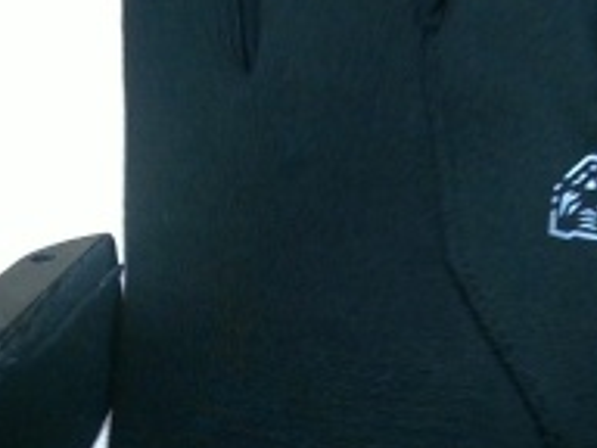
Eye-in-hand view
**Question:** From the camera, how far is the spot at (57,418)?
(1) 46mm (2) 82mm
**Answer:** (2)

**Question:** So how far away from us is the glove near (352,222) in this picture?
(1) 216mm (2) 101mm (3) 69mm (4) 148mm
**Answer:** (2)

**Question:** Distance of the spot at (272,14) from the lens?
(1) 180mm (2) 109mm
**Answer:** (2)

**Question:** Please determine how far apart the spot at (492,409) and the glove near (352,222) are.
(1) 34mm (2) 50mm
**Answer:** (1)

